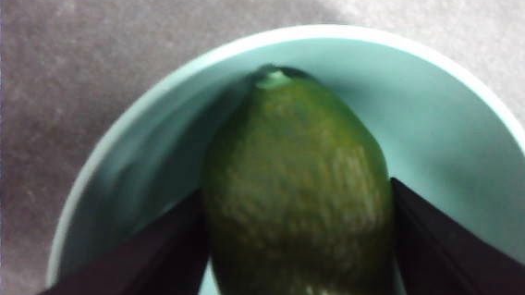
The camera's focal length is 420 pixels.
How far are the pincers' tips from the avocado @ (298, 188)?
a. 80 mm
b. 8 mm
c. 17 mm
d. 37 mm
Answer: d
